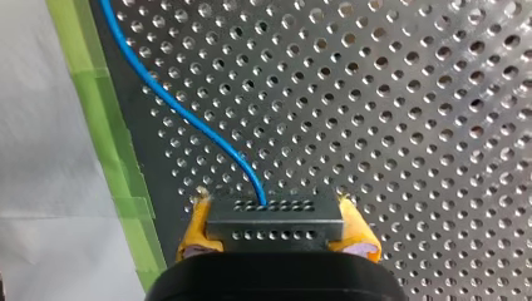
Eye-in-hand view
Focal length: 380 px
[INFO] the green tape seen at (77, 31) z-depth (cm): 31.4
